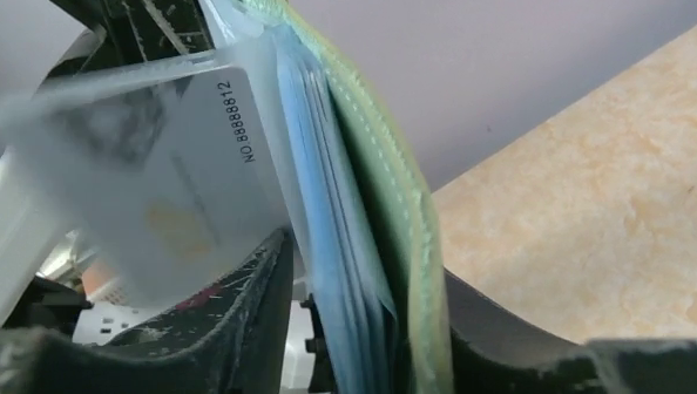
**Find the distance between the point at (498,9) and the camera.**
~63.2 centimetres

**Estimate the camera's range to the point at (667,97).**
~58.7 centimetres

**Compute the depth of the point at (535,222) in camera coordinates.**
~58.7 centimetres

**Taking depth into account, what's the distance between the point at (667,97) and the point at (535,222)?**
~21.8 centimetres

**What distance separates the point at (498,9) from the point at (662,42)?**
~25.5 centimetres

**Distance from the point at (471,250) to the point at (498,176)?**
~11.6 centimetres

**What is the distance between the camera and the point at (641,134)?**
~57.6 centimetres

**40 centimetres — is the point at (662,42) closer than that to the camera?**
no

